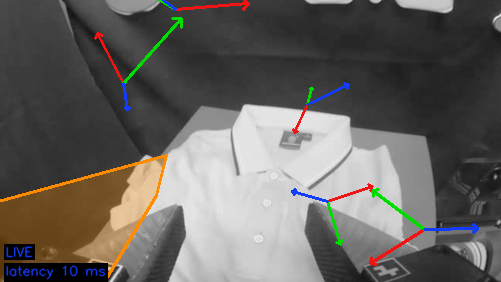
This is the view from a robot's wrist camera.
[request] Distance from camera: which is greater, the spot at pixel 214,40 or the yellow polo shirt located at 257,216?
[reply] spot at pixel 214,40
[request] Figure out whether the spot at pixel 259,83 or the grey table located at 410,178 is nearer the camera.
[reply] grey table located at 410,178
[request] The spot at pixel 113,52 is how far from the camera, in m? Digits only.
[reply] 0.765
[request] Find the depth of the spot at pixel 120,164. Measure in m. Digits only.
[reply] 1.090
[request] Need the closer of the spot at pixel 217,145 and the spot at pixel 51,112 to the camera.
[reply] spot at pixel 217,145
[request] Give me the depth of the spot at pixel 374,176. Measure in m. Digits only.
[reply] 0.252
